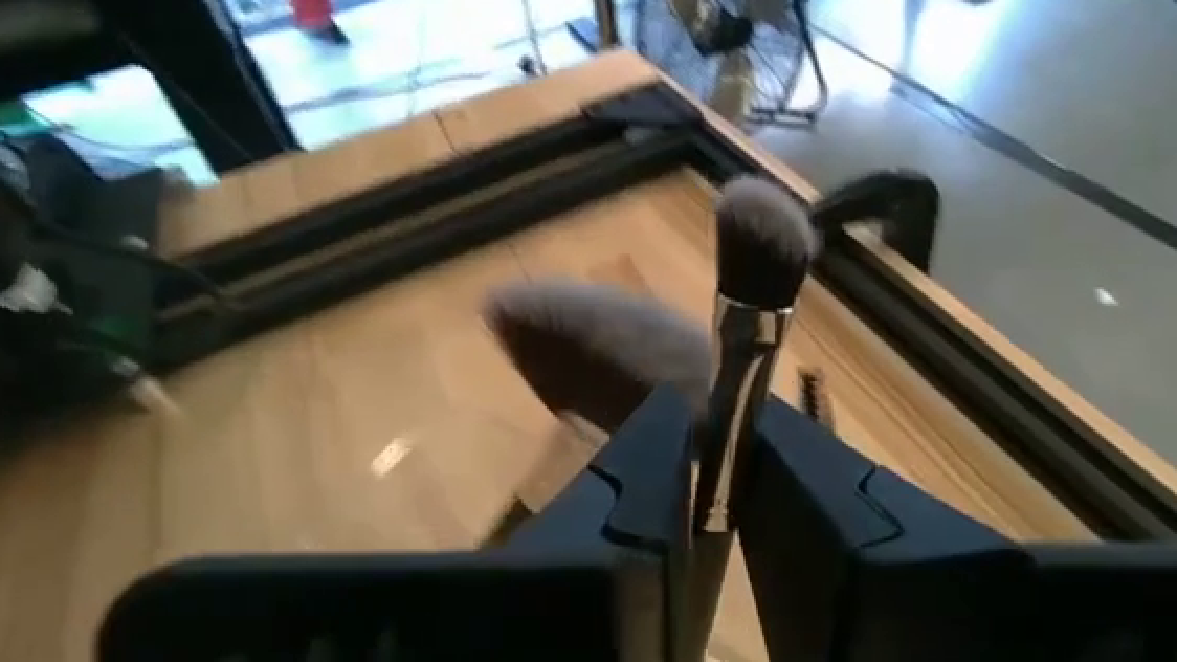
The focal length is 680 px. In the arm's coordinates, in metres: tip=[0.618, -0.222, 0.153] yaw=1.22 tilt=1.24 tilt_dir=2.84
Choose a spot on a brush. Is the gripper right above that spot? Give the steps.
Brush: pixel (744, 340)
Where the gripper would land: below the image
Gap right in the image ≈ 0.004 m
Gap up in the image ≈ -0.012 m (measured in the arm's xy plane; from this camera angle, the point appears above the landing spot)
Image right, in the arm's axes = (cos(yaw), sin(yaw)) = (cos(1.22), sin(1.22)) = (0.344, 0.939)
Image up, in the arm's axes = (-sin(yaw), cos(yaw)) = (-0.939, 0.344)
Move = gap right · image right + gap up · image up = 0.004 · (0.344, 0.939) + (-0.012) · (-0.939, 0.344) = (0.013, 0.000) m
Goal = tip + move = (0.618, -0.222) + (0.013, 0.000) = (0.631, -0.222) m
Length of the move = √(0.013² + 0.000²) = 0.013 m
Lined up (within 0.02 m)? 0.013 < 0.02, so yes
